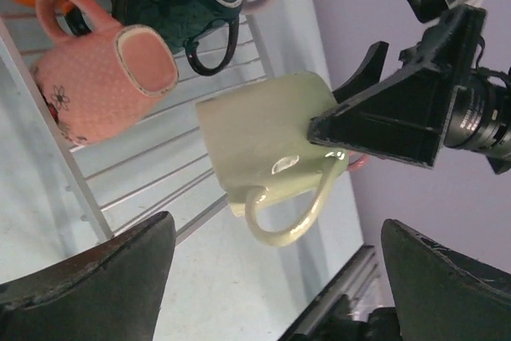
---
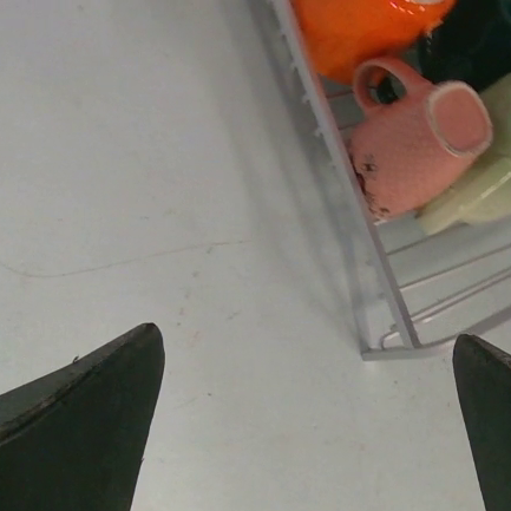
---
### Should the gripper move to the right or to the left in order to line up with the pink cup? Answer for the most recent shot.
right

